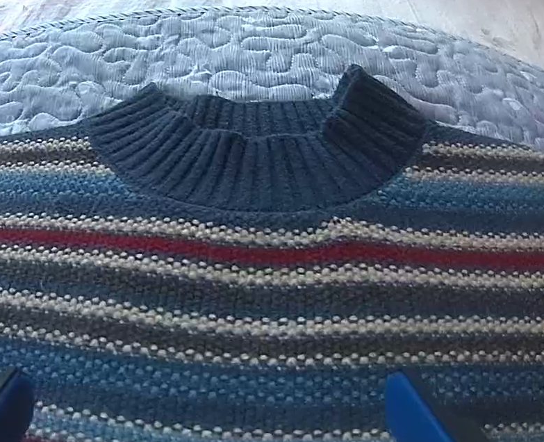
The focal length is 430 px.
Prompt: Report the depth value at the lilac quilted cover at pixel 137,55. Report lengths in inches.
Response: approx. 11.0 in

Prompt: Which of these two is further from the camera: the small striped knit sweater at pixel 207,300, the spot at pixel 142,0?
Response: the spot at pixel 142,0

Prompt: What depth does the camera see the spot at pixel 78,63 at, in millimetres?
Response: approx. 274 mm

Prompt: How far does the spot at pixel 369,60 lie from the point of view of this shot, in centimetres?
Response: approx. 27.2 cm

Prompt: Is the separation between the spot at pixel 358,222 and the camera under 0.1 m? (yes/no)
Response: no

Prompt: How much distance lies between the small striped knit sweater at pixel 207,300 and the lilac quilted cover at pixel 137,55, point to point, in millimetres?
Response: approx. 195 mm

